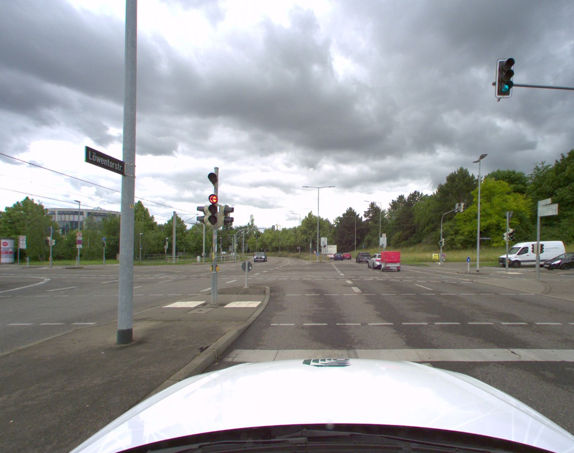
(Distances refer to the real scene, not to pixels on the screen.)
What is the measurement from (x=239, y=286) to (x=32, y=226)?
5451 centimetres

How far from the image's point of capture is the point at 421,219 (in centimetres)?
5835

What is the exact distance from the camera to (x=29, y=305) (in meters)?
9.48

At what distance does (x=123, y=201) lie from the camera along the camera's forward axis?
15.5ft

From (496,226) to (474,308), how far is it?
145ft

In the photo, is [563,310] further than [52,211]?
No

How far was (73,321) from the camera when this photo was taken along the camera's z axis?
691 centimetres

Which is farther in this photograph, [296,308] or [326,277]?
[326,277]

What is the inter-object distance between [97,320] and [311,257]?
1817 inches

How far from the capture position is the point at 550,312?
600cm

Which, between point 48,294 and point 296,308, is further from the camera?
point 48,294

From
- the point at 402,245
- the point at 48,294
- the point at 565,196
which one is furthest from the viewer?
the point at 402,245

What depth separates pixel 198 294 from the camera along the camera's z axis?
10.7 metres

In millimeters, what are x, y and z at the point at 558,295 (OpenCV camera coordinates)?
(8987, 2236, 8220)

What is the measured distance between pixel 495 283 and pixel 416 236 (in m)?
58.0

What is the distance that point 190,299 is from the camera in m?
9.49

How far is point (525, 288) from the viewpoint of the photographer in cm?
991

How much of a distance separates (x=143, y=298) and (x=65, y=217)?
271 feet

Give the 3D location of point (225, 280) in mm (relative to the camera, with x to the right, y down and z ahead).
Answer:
(-3134, 2901, 15441)

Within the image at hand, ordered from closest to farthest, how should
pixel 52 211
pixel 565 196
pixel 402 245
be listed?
pixel 565 196 < pixel 402 245 < pixel 52 211

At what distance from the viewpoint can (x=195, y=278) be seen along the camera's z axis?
1724 centimetres

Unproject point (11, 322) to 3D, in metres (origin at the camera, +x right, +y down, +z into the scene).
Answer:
(-6.05, 2.16, 7.02)

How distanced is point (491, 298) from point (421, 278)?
7.14 meters
